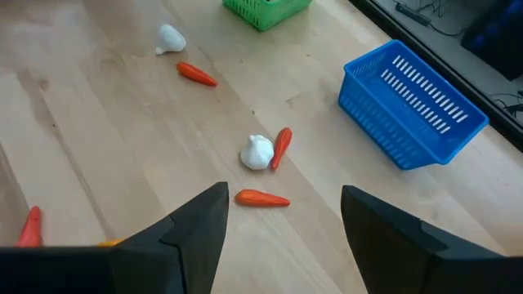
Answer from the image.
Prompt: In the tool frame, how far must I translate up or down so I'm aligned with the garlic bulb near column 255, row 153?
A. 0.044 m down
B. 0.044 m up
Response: A

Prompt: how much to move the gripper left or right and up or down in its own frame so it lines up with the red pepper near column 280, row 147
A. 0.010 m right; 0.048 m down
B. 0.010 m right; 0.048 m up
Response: A

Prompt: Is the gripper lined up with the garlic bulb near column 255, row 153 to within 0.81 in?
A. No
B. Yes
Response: A

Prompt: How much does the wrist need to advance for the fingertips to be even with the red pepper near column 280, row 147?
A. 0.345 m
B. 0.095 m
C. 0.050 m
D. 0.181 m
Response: D

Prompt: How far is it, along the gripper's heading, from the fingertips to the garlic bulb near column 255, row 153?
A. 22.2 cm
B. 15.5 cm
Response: B

